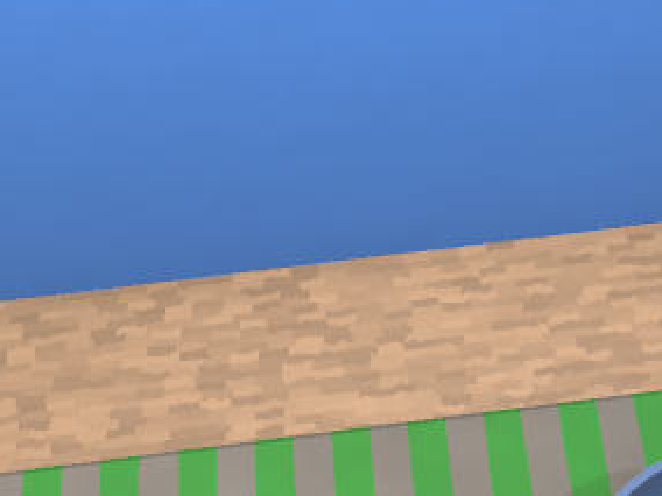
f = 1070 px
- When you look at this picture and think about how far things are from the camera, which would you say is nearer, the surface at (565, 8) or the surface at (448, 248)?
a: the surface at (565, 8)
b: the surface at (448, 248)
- a: the surface at (565, 8)
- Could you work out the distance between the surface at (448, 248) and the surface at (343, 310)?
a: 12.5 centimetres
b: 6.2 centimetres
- a: 12.5 centimetres
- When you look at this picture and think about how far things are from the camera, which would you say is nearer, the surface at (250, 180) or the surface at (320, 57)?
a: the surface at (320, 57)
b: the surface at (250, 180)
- a: the surface at (320, 57)
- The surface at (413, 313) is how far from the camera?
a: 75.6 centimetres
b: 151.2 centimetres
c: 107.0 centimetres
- c: 107.0 centimetres
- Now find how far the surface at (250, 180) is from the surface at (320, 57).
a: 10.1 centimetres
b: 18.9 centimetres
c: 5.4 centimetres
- b: 18.9 centimetres
